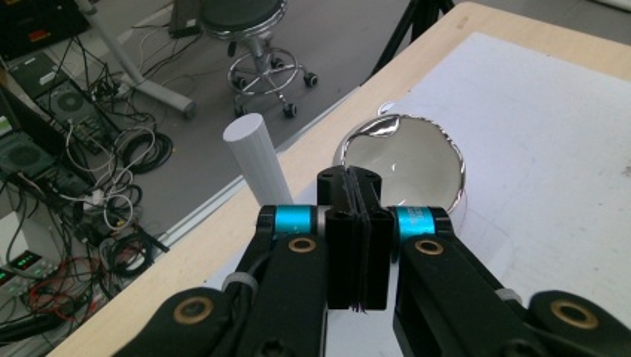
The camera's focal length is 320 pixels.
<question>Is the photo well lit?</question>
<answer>Yes, the scene is evenly and clearly lit, though the image is a little soft.</answer>
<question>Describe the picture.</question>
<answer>A black robot gripper with blue bands is held over a wooden table with a shiny round object and a white cylinder, while a wheeled stool and tangled cables are on the floor behind.</answer>
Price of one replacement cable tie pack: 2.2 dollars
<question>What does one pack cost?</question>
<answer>2.2 dollars</answer>
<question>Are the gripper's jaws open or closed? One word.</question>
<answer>Closed</answer>
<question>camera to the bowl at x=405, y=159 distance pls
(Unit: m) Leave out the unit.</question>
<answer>0.374</answer>
